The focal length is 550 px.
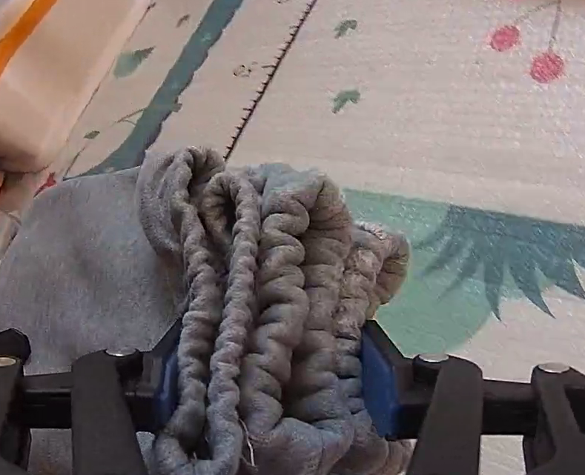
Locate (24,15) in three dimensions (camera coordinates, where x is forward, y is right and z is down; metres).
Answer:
(0.673, -0.380, -0.312)

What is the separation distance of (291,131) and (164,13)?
43.8cm

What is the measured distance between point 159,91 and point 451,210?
17.00 inches

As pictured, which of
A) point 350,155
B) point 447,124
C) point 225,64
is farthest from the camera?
point 225,64

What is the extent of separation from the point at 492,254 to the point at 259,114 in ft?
0.859

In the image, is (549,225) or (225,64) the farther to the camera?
(225,64)

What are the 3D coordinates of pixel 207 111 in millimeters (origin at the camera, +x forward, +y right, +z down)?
(535, -85, -125)

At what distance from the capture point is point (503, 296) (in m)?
0.271

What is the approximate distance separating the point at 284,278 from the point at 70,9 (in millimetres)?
747

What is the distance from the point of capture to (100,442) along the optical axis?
6.8cm

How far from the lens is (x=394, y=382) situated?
0.096 metres

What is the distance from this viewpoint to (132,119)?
0.634 m

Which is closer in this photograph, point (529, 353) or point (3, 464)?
point (3, 464)

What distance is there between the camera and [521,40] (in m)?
0.338

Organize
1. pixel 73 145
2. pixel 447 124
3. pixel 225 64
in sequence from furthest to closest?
pixel 73 145
pixel 225 64
pixel 447 124

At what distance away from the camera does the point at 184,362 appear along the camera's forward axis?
11.6cm

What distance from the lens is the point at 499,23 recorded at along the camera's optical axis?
1.173ft

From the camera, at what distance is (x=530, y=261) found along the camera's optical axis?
0.270m

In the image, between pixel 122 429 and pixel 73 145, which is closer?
pixel 122 429

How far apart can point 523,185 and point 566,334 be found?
0.301ft

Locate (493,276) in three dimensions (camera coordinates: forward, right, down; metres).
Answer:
(0.279, 0.106, 0.022)

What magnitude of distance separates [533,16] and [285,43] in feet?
0.809

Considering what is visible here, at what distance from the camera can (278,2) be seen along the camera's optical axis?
1.831ft
